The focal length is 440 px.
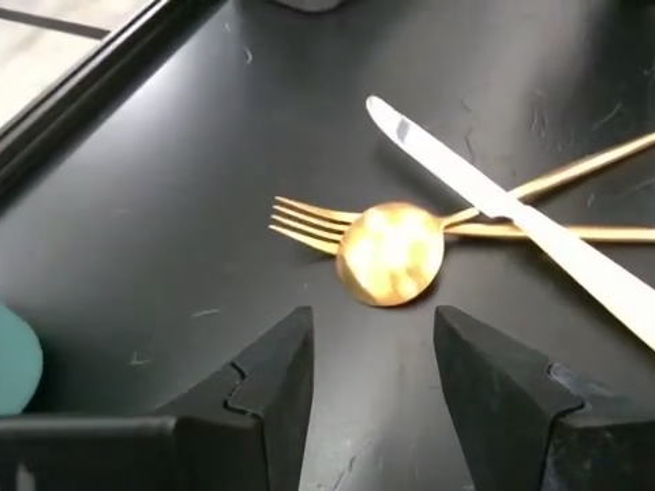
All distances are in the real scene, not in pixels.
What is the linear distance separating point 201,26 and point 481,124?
244 mm

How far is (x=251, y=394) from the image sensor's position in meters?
0.063

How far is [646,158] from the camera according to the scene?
0.744 feet

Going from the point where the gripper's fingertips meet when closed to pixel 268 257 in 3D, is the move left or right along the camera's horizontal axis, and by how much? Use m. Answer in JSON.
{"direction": "left", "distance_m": 0.043}

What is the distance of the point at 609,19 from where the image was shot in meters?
0.289

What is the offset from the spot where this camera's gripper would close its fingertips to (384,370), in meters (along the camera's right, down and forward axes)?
(0.013, 0.034, 0.081)

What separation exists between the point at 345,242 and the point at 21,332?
15.7 cm

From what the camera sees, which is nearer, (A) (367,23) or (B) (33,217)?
(B) (33,217)

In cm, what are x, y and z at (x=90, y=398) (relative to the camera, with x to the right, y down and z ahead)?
(-11.0, 7.1, 20.5)

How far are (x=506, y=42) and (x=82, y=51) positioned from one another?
219.0 centimetres

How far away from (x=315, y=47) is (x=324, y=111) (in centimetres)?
7.0

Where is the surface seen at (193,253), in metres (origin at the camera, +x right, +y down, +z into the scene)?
(-0.073, 0.004, 0.241)

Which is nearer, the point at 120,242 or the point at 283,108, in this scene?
the point at 120,242

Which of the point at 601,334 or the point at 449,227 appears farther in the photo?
the point at 449,227

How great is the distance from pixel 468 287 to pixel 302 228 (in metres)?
0.088

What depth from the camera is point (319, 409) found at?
18.6 cm

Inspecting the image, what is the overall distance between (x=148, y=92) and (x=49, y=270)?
150mm

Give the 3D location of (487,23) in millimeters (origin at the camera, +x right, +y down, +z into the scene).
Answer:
(112, -155, 307)

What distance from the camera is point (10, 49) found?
2.078 metres

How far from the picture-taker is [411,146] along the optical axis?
0.234 meters

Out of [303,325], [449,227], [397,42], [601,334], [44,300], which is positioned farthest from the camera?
[397,42]

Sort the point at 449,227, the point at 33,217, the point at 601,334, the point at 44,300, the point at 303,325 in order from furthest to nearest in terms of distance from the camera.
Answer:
the point at 33,217 > the point at 44,300 > the point at 449,227 > the point at 601,334 > the point at 303,325

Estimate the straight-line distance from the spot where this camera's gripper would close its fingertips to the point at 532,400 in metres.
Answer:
0.050

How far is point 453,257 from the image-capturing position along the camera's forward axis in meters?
0.214

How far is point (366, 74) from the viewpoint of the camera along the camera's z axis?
11.72 inches

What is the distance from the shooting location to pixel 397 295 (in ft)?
0.667

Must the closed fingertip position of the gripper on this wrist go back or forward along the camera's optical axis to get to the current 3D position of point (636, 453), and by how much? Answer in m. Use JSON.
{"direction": "back", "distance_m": 0.065}
